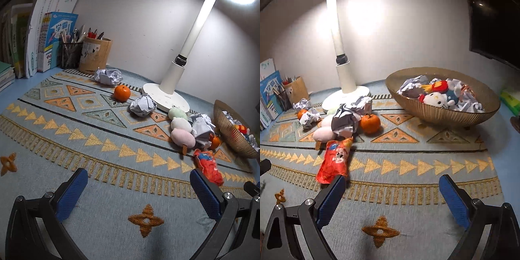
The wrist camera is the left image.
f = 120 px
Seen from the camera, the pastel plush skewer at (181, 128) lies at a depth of 9.1 in.
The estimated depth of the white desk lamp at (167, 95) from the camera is 13.6 in.
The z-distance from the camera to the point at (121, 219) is 4.4 in.
